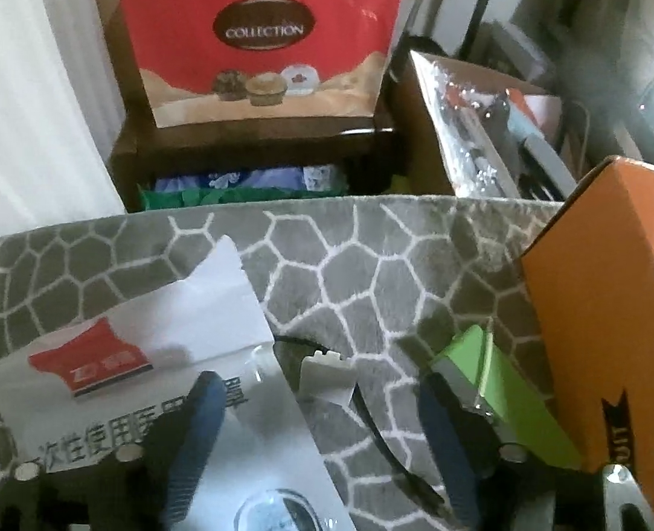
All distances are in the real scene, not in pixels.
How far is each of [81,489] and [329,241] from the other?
0.17 m

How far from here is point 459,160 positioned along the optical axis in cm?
46.4

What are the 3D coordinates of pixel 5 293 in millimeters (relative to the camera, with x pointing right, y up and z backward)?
(-198, -14, -166)

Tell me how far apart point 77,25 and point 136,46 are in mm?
106

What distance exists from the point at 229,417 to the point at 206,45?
0.43m

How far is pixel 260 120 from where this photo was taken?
514 millimetres

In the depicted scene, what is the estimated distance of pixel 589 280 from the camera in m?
0.15

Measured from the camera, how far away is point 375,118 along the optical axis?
0.54 meters

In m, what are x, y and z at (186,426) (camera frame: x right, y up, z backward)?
(-0.035, -0.040, -0.082)

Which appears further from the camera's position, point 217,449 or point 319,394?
point 319,394

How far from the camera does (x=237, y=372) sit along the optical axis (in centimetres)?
14.6

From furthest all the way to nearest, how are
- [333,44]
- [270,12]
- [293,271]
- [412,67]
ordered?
[412,67] > [333,44] > [270,12] > [293,271]

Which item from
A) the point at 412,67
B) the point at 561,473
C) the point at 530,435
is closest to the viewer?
the point at 561,473

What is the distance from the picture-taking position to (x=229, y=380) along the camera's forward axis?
0.14 metres

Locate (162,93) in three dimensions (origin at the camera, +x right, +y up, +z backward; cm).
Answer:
(-22.1, 23.7, -43.5)

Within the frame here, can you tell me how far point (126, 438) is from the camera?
121mm

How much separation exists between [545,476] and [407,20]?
1.04 meters

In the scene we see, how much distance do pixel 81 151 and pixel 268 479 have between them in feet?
1.29

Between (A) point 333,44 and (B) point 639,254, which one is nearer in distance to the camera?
(B) point 639,254

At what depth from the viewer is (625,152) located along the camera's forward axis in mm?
471

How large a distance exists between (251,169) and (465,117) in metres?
0.35

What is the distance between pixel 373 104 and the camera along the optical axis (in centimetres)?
52.2

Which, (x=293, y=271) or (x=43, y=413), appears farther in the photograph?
(x=293, y=271)
